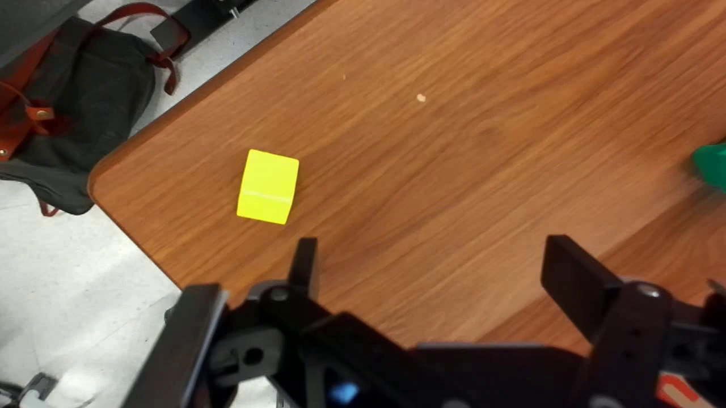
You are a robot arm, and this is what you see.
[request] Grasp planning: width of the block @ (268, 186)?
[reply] 31 millimetres
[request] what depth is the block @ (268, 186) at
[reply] 242 millimetres
